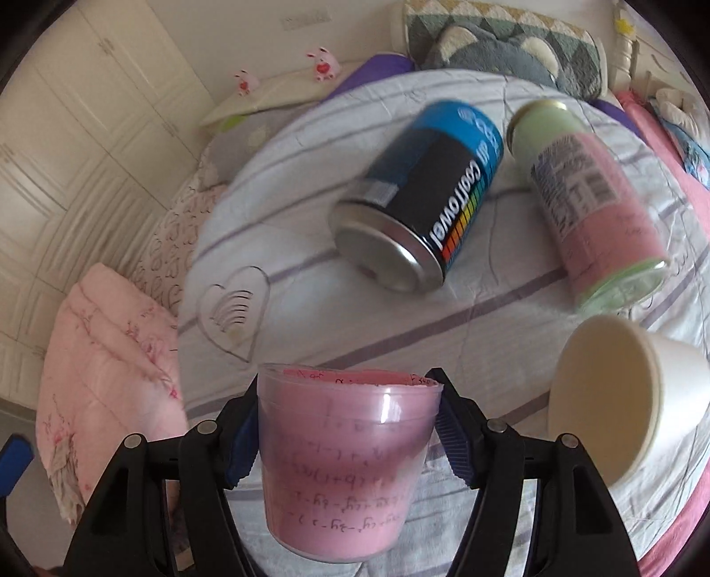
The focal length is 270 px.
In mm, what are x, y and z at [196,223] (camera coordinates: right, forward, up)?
(-636, 973, 336)

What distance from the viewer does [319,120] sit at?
0.251 meters

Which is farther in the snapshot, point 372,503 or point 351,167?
point 351,167

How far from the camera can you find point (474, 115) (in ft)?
0.385

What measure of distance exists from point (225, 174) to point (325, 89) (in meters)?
0.531

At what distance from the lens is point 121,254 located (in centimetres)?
121.3

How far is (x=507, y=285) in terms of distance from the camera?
0.446 feet

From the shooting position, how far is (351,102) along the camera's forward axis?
254mm

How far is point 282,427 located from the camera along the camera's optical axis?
0.075 m

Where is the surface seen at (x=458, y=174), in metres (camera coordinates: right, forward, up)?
(0.050, 0.109, 0.060)

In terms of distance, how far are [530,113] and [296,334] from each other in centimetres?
20.9

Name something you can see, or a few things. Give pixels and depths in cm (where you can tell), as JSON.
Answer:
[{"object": "white paper cup", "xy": [621, 404]}, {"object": "striped quilt", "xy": [310, 310], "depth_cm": 16.0}]

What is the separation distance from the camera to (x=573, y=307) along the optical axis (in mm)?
119

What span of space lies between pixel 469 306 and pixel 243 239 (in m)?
0.168

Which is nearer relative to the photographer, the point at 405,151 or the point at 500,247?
the point at 405,151

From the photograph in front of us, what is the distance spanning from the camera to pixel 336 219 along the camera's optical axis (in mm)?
119

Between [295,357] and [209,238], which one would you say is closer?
[295,357]

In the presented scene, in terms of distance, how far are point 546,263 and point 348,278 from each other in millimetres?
123
